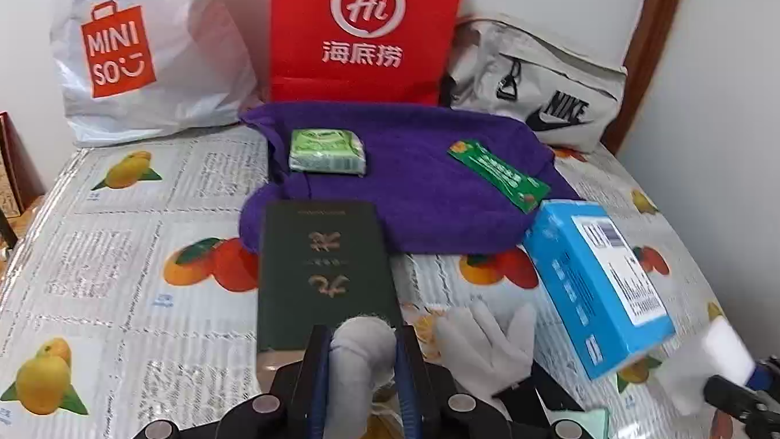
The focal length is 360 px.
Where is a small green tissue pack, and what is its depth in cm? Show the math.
Location: (327, 151)
Edge pixels: (289, 149), (365, 154)
Span in pixels = sqrt((365 - 289)^2 + (154 - 149)^2) = 76 px
True span: about 7.4 cm
Distance = focal length * true span / span in pixels = 360 * 7.4 / 76 = 35.1 cm
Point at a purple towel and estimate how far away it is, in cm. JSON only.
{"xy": [425, 186], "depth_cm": 35.9}
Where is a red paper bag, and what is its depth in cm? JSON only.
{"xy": [368, 7], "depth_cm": 34.3}
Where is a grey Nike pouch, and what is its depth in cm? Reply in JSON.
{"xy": [540, 82], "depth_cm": 42.3}
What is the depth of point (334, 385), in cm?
9.9
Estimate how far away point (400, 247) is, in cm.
28.3
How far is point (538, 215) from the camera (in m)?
0.29
